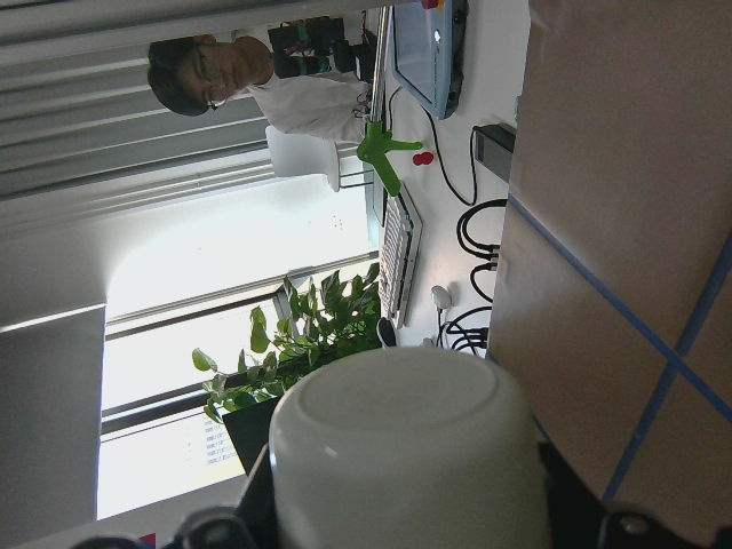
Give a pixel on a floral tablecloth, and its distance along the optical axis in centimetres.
The camera can't see the floral tablecloth from here.

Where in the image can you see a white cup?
(406, 456)

